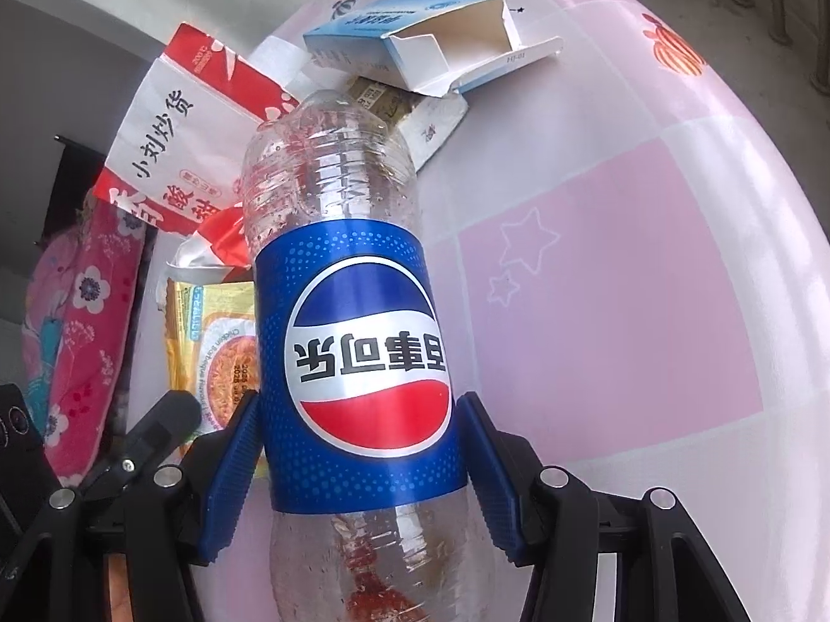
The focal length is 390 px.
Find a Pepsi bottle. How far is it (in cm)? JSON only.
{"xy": [373, 568], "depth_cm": 8.2}
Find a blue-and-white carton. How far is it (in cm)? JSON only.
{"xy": [426, 44], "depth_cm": 13.7}
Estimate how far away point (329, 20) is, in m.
0.36
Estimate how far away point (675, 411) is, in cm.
8.9
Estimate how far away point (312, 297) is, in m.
0.10
